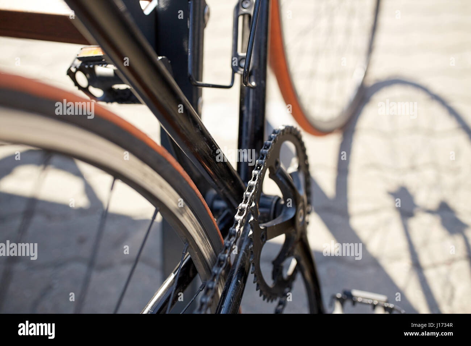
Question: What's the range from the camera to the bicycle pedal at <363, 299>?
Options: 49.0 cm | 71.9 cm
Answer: 71.9 cm

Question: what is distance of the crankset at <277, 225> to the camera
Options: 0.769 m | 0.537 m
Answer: 0.537 m

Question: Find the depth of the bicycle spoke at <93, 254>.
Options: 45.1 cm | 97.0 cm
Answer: 45.1 cm

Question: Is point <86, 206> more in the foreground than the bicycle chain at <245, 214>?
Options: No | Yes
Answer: No

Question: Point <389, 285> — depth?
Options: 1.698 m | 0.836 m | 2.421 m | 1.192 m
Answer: 0.836 m

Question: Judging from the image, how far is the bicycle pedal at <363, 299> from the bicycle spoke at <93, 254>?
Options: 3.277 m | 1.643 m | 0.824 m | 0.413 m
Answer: 0.413 m

